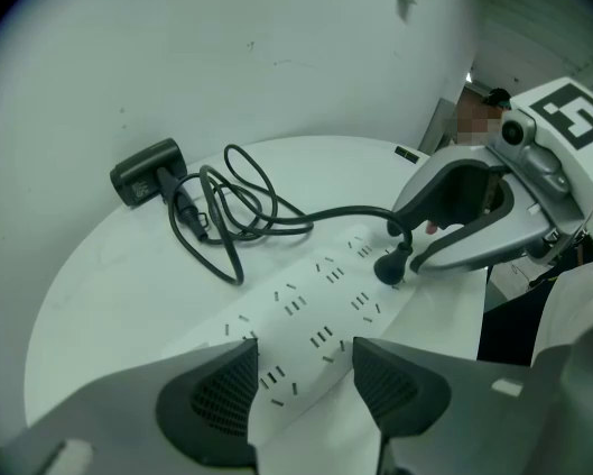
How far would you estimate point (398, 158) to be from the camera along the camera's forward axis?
1.321 ft

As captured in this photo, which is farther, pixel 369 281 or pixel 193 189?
pixel 193 189

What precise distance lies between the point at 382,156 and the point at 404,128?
68.1 cm

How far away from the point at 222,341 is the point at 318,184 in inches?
9.92

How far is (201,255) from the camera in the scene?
168 mm

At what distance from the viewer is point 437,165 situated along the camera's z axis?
0.11 m

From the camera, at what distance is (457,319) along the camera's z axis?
0.427 ft

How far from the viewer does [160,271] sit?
15.9cm

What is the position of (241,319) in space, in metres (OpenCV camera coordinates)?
(-0.041, 0.059, 0.112)

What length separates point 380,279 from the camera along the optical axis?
137mm

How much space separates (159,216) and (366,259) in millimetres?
275

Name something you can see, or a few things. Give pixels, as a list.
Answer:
- black hair dryer [147, 171]

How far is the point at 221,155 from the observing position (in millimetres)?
333

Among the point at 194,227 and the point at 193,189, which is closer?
the point at 194,227

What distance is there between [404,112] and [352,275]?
1.00 m

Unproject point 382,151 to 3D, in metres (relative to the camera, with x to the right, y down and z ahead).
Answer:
(0.240, -0.252, 0.425)

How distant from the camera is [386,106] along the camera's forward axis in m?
0.57

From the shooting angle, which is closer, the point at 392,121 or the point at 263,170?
the point at 263,170
